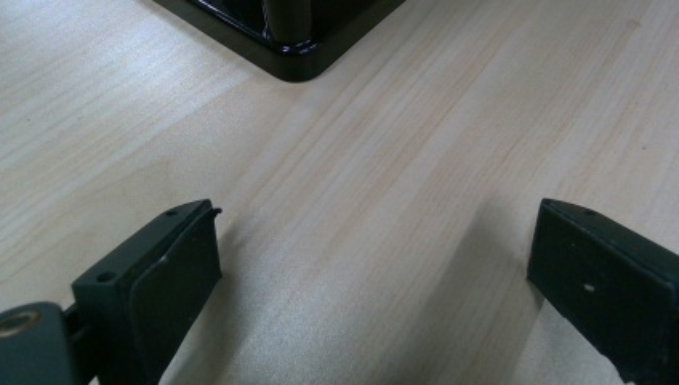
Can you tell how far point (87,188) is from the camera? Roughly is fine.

roughly 11 cm

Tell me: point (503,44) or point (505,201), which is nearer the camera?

point (505,201)

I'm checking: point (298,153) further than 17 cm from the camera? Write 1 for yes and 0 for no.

0

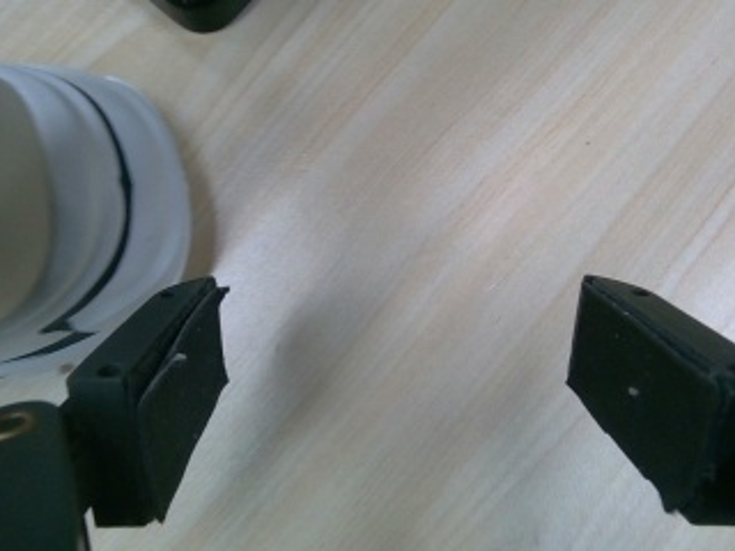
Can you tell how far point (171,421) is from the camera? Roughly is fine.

roughly 7 cm

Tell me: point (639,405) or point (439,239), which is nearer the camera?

point (639,405)

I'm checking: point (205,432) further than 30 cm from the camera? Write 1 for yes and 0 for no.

0

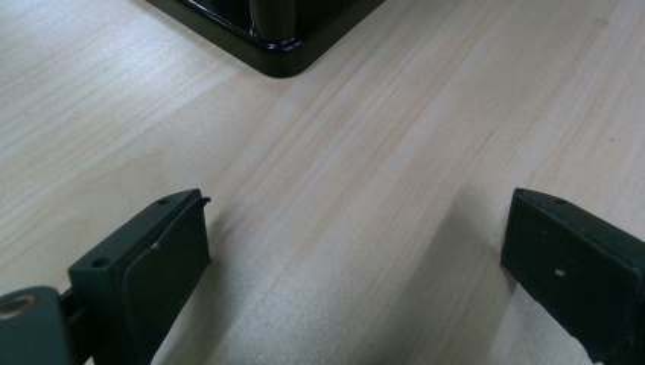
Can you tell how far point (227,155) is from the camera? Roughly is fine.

roughly 12 cm

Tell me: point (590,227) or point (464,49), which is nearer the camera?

point (590,227)

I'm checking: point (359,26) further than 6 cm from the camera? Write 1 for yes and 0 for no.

1

